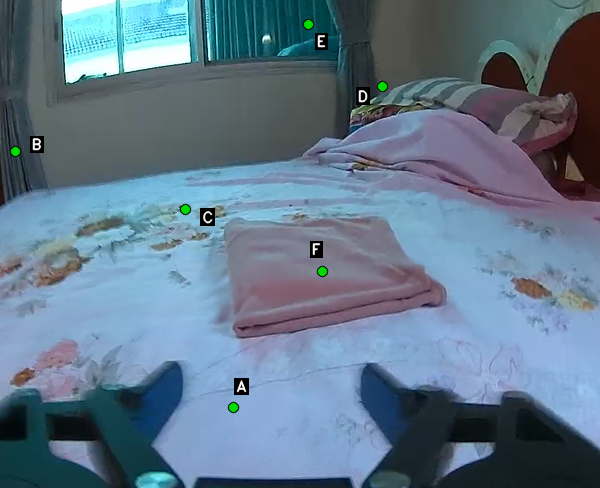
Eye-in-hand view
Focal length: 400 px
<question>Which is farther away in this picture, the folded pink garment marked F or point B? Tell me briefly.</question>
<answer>Point B, I'd say.</answer>
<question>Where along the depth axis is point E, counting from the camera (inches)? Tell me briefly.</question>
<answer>About 81.9 inches from the camera.</answer>
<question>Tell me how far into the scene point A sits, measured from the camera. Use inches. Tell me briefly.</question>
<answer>The depth is 12.6 inches.</answer>
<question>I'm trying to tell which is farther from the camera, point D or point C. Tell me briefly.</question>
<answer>Point D sits farther back.</answer>
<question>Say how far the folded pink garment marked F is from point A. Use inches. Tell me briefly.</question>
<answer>About 8.8 inches, straight-line.</answer>
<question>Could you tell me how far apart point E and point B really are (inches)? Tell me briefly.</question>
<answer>That's roughly 69.7 inches.</answer>
